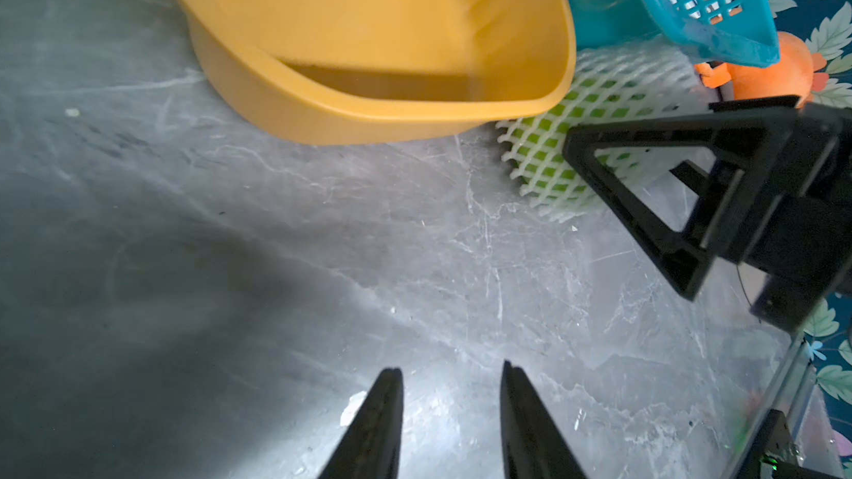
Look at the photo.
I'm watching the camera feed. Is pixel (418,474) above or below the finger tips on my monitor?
below
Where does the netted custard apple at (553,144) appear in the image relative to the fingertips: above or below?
above
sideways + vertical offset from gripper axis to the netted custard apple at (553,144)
right 52 mm / up 23 mm
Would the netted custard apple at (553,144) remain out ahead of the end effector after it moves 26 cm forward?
no
